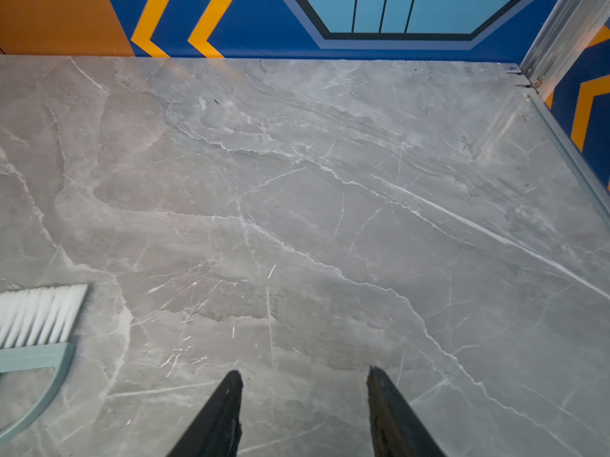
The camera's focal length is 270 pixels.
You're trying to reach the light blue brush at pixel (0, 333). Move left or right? left
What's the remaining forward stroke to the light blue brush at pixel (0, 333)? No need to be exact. 0.07 metres
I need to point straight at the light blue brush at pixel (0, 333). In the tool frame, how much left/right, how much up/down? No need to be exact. 0.20 metres to the left; 0.05 metres down
